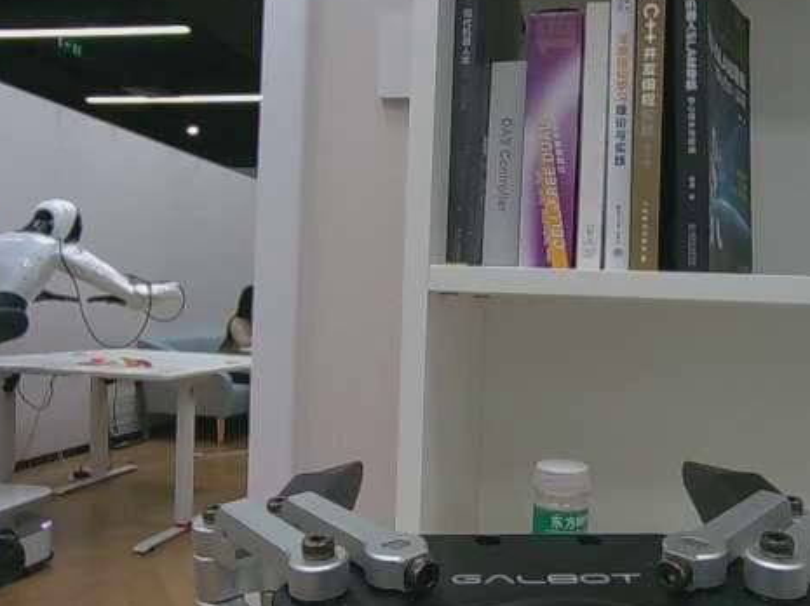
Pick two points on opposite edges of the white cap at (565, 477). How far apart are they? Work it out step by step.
Real size ≈ 3.8 cm
Endpoints: (535, 477), (589, 477)
Size in the image = 589 − 535 = 54 px
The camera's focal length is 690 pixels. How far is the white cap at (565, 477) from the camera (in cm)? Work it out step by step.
Distance = focal length × real size / size in the image = 690 × 3.8 / 54 = 48.6 cm
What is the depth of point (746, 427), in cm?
67.0
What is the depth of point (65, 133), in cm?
425.0
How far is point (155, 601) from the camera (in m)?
2.355
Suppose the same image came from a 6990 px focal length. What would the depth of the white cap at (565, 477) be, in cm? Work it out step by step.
Distance = focal length × real size / size in the image = 6990 × 3.8 / 54 = 491.9 cm
